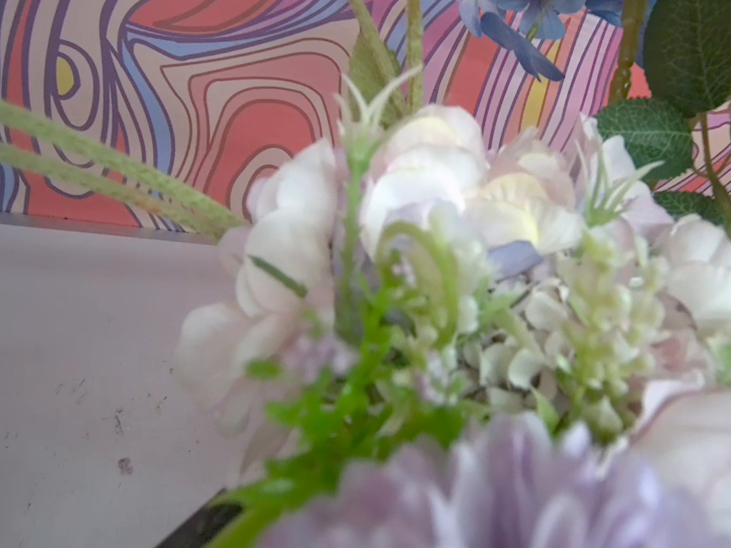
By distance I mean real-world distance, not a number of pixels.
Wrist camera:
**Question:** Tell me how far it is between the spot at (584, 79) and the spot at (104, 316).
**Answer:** approx. 0.572 meters

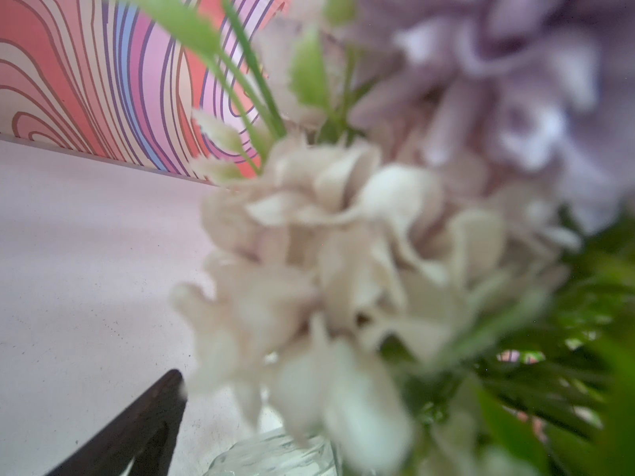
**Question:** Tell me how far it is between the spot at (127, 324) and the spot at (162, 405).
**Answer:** approx. 0.268 meters

